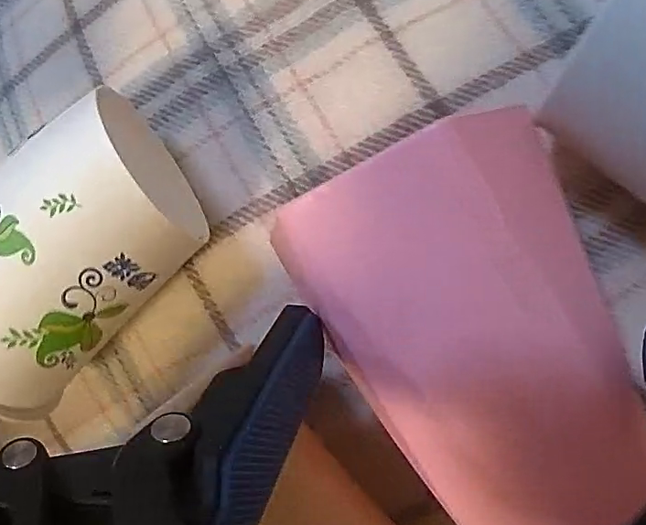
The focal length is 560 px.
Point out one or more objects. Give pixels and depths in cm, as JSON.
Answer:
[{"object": "pink cup", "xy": [485, 321], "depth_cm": 9.5}]

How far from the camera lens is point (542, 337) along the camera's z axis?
96mm

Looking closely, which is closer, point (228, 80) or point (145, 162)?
point (145, 162)

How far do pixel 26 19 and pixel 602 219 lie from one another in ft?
0.750

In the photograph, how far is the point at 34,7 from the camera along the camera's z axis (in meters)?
0.196

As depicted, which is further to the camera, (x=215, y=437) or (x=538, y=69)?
(x=538, y=69)

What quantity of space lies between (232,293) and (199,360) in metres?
0.025

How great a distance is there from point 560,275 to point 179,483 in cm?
7.5

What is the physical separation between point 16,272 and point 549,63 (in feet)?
0.509

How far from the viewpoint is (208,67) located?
17.3 cm

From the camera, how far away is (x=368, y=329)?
102 millimetres

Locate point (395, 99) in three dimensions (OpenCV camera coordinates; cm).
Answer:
(2.0, -4.7, 15.7)

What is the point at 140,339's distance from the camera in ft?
0.593

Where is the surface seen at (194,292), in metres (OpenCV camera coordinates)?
(-0.041, 0.010, 0.175)

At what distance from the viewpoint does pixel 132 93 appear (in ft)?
0.594

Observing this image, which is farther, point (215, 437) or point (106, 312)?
point (106, 312)

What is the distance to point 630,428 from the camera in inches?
3.94

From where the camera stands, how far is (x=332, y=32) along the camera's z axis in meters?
0.162
